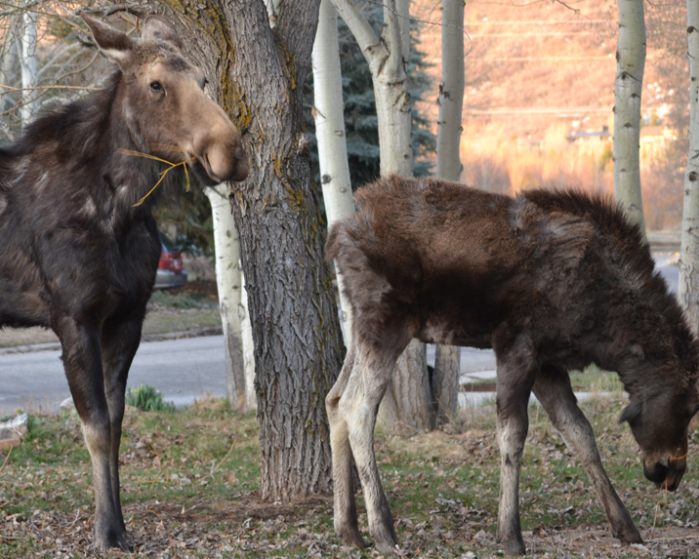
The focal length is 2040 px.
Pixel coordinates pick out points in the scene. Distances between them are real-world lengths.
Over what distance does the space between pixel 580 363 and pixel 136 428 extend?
9.71 metres

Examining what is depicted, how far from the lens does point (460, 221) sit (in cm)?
1180

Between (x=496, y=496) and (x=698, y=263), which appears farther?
(x=698, y=263)

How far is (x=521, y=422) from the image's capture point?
38.0 ft

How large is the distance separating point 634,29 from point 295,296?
7737mm

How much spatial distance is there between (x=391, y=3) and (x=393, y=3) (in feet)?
0.73

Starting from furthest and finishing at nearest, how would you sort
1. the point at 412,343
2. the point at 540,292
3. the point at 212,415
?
1. the point at 212,415
2. the point at 412,343
3. the point at 540,292

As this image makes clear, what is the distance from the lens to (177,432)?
21007 mm

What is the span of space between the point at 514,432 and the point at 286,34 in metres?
3.88

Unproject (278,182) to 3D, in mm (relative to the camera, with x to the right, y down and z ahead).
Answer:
(-467, -637, 13467)

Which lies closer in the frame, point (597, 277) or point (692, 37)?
point (597, 277)

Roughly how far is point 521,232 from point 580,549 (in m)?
1.83

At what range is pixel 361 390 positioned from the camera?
11.8m

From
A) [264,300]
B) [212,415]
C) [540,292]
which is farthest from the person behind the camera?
[212,415]

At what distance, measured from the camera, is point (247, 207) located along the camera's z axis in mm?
13513

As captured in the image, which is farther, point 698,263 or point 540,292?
point 698,263

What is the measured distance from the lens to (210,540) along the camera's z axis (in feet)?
39.5

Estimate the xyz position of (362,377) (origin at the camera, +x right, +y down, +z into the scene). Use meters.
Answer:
(0.08, 0.56, 11.84)

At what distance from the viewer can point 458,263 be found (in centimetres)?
1155

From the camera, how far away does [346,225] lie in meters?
12.2

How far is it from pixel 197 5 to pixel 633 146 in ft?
26.2

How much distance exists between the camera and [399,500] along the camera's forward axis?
14.4 metres

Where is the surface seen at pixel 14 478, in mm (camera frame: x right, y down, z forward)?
(-2716, 1613, 16548)
